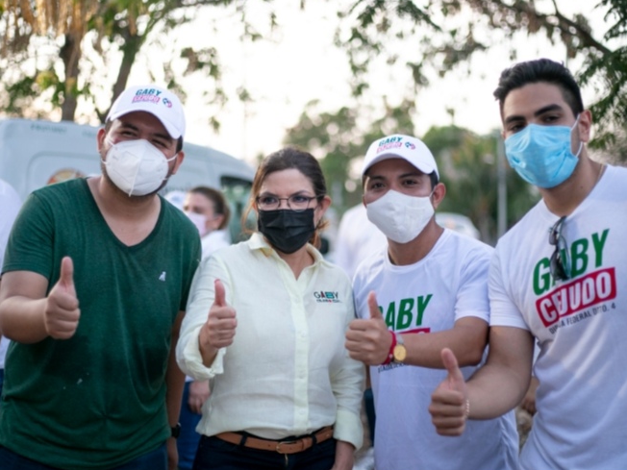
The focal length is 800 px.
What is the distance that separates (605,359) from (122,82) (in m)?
6.58

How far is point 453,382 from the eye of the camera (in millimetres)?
2526

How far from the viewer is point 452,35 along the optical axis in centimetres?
640

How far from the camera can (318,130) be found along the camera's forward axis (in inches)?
2313

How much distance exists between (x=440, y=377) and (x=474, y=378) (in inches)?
11.8

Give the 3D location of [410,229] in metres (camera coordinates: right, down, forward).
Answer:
(0.39, -0.02, 3.22)

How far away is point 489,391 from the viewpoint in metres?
2.75

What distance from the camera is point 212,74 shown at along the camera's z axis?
8.62 metres

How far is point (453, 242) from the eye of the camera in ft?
10.8

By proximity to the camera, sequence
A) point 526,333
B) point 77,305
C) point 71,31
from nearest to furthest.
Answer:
1. point 77,305
2. point 526,333
3. point 71,31

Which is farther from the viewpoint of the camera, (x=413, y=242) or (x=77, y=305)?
(x=413, y=242)

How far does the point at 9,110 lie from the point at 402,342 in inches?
357

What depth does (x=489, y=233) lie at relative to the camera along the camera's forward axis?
52239 mm

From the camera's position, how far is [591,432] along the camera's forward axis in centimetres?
266

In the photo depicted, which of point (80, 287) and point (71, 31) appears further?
point (71, 31)

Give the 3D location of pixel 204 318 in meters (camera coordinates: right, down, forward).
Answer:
(-0.39, 0.30, 2.89)

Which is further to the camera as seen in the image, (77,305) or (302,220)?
(302,220)

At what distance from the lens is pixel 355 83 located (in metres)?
8.18

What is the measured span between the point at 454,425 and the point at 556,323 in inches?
22.5

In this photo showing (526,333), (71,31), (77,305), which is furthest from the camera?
(71,31)

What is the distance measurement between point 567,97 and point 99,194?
1.75 metres

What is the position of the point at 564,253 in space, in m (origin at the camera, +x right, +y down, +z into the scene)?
(0.86, 0.06, 2.76)

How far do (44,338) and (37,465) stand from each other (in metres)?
0.42
